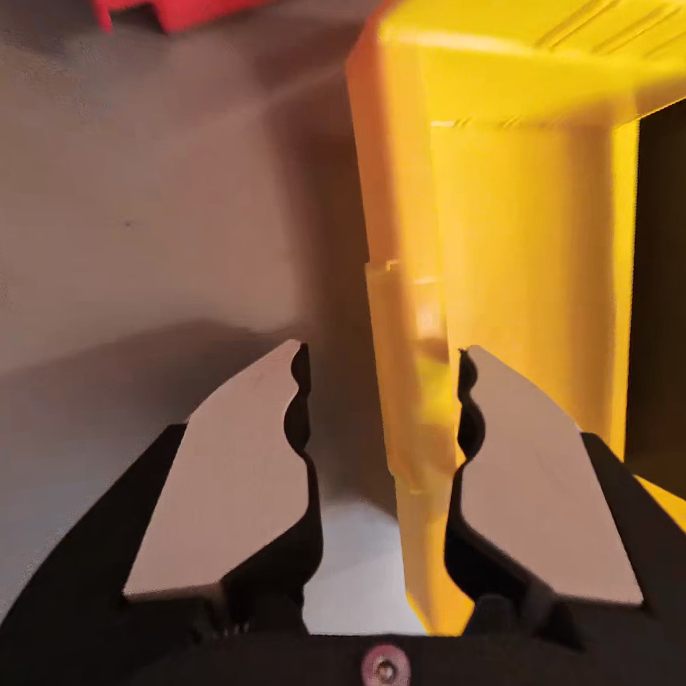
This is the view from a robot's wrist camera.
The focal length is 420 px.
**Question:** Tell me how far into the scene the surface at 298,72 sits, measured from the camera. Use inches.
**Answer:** 6.4 inches

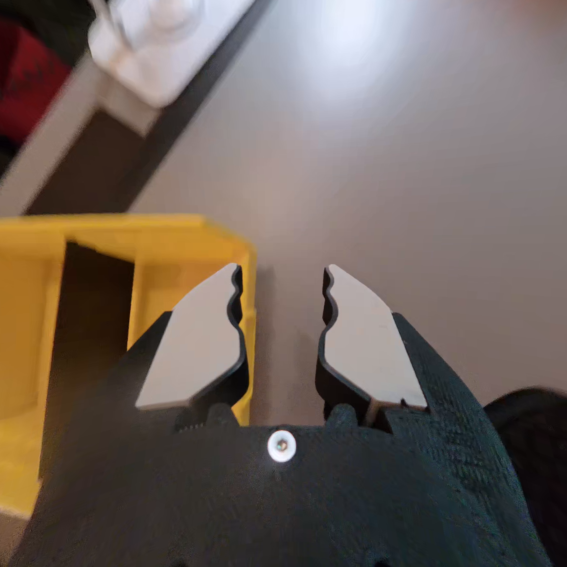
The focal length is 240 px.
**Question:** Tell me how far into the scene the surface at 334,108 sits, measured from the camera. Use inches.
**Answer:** 10.1 inches

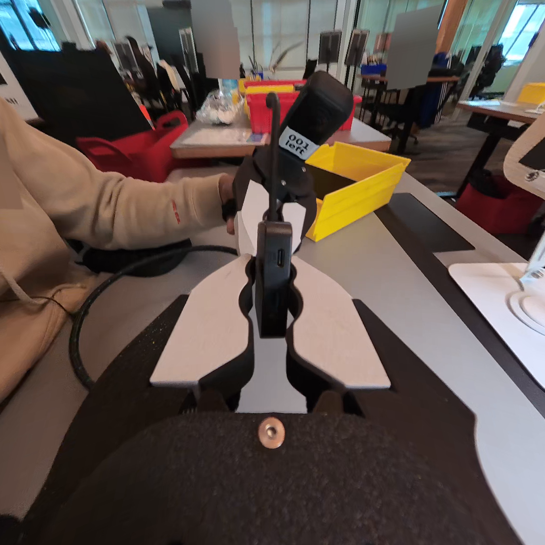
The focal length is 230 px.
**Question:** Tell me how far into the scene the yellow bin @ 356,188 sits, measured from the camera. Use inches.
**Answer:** 16.8 inches

